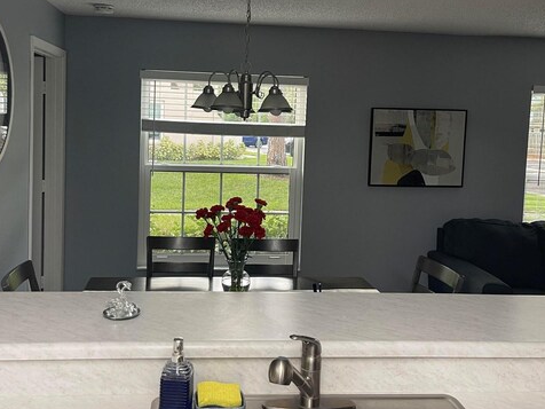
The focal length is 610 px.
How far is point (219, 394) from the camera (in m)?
1.51
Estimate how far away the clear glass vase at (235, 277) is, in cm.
308.6
